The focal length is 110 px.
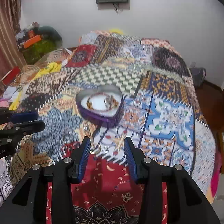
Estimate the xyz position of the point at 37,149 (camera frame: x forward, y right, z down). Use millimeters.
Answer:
(169, -153, 76)

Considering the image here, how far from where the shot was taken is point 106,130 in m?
0.200

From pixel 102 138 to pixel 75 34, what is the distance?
1.726m

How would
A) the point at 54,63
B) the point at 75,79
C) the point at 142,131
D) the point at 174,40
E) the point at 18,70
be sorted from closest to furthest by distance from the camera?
the point at 142,131 < the point at 75,79 < the point at 54,63 < the point at 18,70 < the point at 174,40

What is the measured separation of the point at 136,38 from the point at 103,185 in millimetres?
922

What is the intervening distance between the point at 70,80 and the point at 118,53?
36.7 cm

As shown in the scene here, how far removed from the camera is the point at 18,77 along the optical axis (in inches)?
26.15

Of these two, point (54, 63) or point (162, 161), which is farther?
point (54, 63)

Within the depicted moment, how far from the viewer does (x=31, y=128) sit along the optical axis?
12.3 centimetres

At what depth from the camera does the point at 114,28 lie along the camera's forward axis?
1.115 meters

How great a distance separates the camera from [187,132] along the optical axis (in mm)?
200

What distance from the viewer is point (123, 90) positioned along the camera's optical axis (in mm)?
282

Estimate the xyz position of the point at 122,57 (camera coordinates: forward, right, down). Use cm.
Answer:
(52.0, 5.8, -29.1)

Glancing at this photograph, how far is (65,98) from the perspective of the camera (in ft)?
0.902

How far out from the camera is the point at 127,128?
0.206 meters

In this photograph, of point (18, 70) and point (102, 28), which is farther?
point (102, 28)

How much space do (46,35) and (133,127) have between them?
1.789 meters

